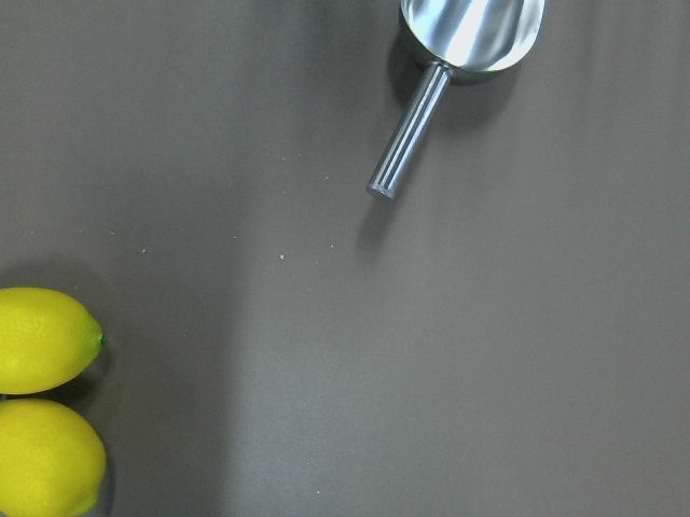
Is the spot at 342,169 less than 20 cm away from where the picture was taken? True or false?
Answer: False.
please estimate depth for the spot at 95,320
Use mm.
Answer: Around 334 mm.
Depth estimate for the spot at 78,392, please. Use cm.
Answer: Around 35.6 cm.
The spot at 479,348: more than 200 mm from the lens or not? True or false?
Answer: True.
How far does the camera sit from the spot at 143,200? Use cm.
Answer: Around 35.6 cm.
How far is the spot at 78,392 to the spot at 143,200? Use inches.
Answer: Around 5.7 in.
